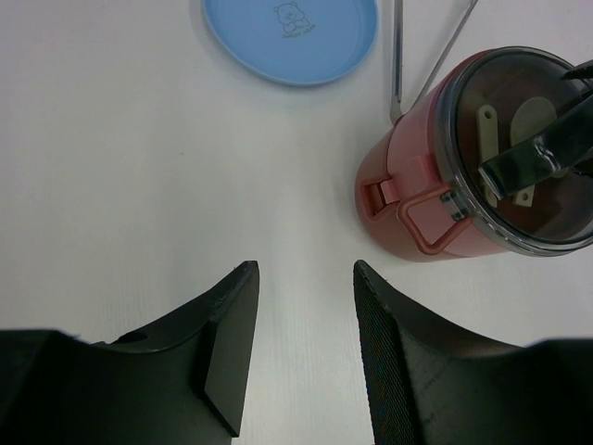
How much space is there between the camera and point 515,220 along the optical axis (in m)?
0.241

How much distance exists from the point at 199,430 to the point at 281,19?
17.19 inches

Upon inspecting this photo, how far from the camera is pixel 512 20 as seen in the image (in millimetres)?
497

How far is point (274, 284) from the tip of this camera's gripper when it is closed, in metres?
0.216

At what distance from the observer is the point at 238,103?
0.387 meters

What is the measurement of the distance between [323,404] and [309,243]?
157 millimetres

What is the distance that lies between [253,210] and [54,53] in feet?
0.824

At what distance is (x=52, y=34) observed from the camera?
1.175 ft

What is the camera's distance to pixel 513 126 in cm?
24.8

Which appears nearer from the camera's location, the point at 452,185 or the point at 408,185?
the point at 452,185

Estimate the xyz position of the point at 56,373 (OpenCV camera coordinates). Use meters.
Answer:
(-0.025, 0.016, 0.037)

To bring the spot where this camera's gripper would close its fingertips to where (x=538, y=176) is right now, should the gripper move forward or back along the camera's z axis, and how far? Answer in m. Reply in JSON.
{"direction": "forward", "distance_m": 0.052}

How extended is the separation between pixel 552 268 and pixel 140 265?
466 mm

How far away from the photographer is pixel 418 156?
24.2cm

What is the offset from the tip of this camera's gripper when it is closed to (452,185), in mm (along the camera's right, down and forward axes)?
(93, -42, 74)

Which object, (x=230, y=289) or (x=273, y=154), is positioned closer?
(x=230, y=289)

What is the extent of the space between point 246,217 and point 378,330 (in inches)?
11.07

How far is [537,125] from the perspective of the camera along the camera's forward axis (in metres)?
0.249

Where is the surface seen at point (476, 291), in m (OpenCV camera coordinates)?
(0.198, 0.077, 0.406)

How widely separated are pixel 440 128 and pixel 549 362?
218mm

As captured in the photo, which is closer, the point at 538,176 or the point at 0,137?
the point at 538,176

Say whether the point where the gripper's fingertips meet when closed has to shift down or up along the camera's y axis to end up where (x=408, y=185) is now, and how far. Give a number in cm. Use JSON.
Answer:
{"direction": "up", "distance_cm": 4.7}

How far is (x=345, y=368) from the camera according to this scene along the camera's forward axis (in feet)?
1.176

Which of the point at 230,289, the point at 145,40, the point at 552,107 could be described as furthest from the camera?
the point at 145,40

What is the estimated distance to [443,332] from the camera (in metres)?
0.078

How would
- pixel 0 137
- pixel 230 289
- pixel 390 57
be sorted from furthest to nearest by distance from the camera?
1. pixel 390 57
2. pixel 0 137
3. pixel 230 289

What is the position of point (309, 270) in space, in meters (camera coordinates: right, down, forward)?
(0.008, 0.048, 0.369)
